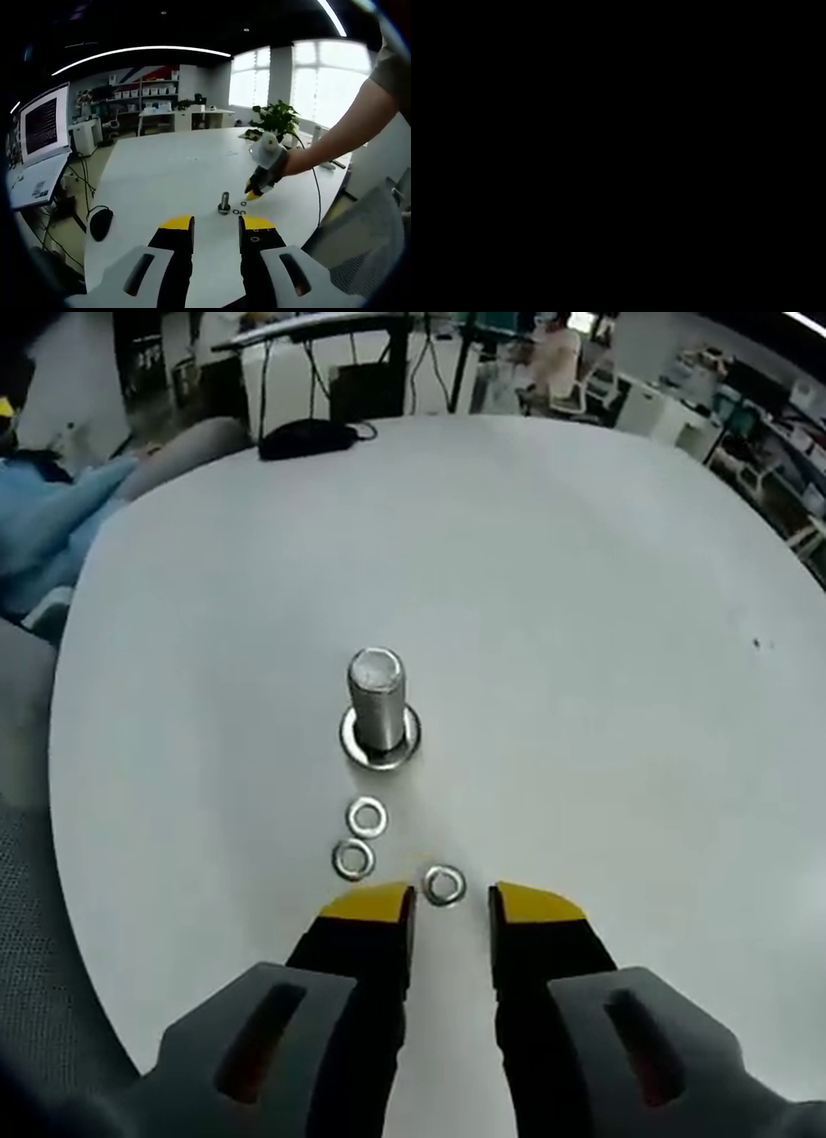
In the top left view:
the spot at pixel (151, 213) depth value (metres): 0.34
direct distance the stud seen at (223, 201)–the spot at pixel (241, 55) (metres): 4.63
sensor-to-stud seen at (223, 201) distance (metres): 0.35
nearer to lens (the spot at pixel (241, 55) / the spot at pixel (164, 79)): spot at pixel (241, 55)
